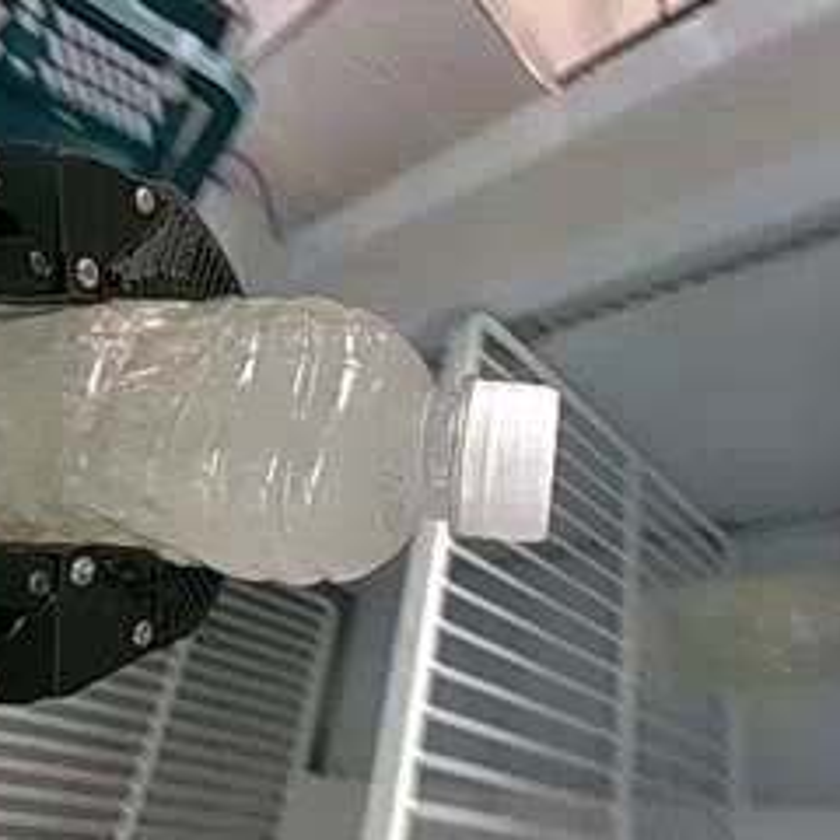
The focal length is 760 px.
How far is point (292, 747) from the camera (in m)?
0.765
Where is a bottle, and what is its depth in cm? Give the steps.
Pixel: (236, 432)
Opposite edges: (195, 561), (208, 302)
Size in pixels = √((208 − 195)² + (561 − 302)²) = 259 px
True size ≈ 5.0 cm
Distance from the camera = focal length × true size / size in pixels = 760 × 5.0 / 259 = 14.7 cm
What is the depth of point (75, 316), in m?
0.140
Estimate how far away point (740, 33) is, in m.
0.276
